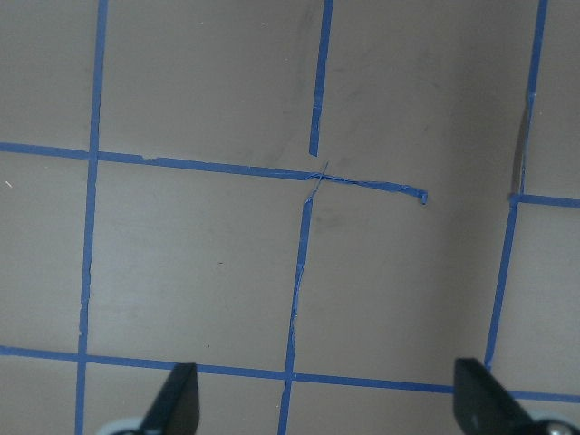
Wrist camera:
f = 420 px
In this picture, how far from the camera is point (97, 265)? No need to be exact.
About 483 mm.
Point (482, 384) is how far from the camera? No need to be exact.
About 125 mm.
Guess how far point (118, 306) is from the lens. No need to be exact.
About 488 mm.
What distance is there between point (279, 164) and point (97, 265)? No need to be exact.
About 239 mm.
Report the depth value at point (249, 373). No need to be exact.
About 501 mm.
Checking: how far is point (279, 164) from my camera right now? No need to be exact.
About 474 mm.
